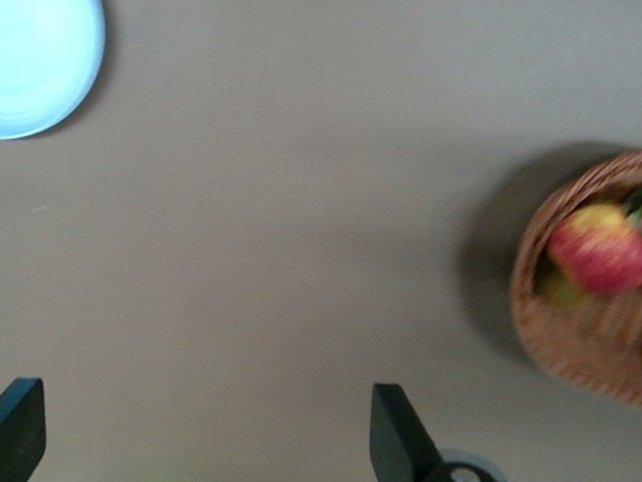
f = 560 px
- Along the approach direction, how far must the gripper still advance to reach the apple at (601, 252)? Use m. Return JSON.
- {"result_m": 0.273}
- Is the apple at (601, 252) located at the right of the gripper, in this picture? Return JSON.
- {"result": true}
